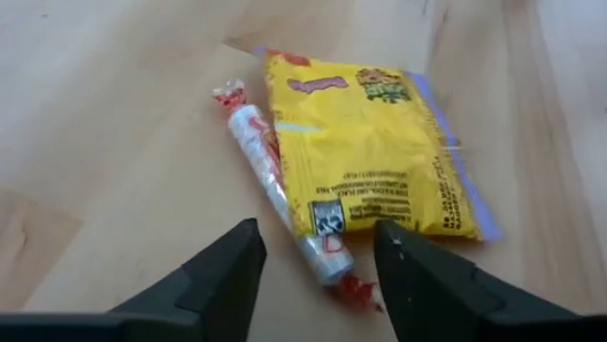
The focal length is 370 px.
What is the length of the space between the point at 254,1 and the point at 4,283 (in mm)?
123

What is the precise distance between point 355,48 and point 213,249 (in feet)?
0.32

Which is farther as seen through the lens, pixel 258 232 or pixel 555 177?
pixel 555 177

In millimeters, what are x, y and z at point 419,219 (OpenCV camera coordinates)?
(31, 13, 102)

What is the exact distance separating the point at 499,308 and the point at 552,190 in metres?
0.08

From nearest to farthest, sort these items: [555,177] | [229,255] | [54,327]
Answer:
[54,327]
[229,255]
[555,177]

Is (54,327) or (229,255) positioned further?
(229,255)

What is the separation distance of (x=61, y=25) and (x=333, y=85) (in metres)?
0.09

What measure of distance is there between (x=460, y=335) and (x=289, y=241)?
0.04m

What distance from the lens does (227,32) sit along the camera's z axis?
0.13 m

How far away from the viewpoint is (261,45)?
132 millimetres

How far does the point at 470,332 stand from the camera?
0.06 meters

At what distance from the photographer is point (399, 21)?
0.16 metres

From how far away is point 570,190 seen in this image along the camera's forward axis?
12.9cm

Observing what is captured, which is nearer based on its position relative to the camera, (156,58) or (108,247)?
(108,247)

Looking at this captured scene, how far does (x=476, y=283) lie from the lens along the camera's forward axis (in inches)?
2.73

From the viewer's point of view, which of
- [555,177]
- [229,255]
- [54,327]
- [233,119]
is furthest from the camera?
[555,177]

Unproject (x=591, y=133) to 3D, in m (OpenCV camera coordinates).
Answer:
(0.111, -0.015, 0.149)

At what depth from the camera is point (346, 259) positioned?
0.296 feet

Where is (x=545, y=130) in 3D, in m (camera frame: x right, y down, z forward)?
(0.090, -0.015, 0.143)

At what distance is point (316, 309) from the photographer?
3.33 inches

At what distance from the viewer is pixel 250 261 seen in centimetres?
8.7

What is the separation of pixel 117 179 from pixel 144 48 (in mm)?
48
